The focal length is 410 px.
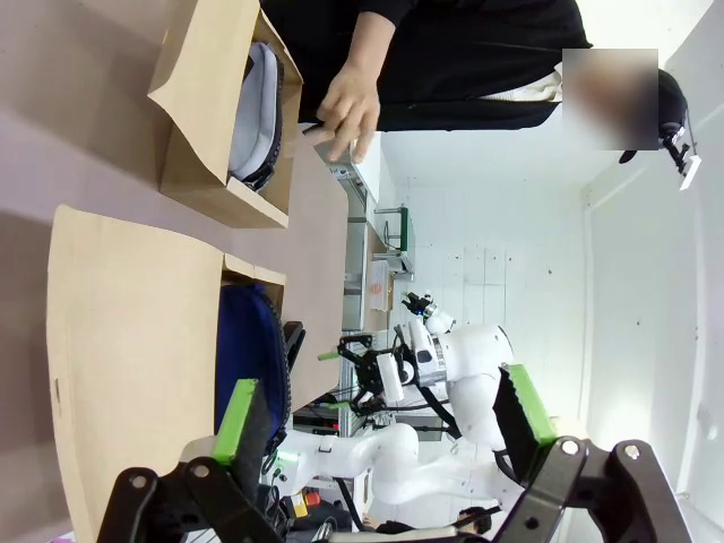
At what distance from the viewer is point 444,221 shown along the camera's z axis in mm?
3501

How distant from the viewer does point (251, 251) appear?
647mm

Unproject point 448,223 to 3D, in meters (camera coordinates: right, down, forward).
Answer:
(0.753, -0.470, 3.491)

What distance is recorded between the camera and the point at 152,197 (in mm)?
399

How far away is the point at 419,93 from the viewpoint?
2.467ft

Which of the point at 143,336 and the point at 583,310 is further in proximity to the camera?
the point at 583,310

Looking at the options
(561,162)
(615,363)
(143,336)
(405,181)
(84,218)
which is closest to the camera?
(84,218)

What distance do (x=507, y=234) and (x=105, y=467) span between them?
352.5 cm

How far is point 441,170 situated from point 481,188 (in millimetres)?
397

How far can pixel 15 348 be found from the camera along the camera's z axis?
0.23 m

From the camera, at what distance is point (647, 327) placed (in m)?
2.37

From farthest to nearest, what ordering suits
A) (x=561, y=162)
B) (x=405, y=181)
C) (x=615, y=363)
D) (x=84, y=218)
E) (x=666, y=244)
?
1. (x=405, y=181)
2. (x=561, y=162)
3. (x=615, y=363)
4. (x=666, y=244)
5. (x=84, y=218)

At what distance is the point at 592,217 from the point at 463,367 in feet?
10.86

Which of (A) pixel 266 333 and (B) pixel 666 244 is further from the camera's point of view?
(B) pixel 666 244

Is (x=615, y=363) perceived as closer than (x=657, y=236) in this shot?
No

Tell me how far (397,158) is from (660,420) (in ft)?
9.38

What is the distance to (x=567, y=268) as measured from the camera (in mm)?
3280

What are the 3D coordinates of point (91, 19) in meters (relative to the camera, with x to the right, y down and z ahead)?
(-0.250, -0.238, 0.264)

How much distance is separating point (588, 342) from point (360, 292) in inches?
87.81

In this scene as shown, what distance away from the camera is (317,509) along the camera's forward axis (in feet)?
3.73

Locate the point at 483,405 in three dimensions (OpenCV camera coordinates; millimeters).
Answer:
(217, 228, 687)

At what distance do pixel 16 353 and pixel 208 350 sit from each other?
18.5cm

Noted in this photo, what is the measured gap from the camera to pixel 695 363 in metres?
1.80
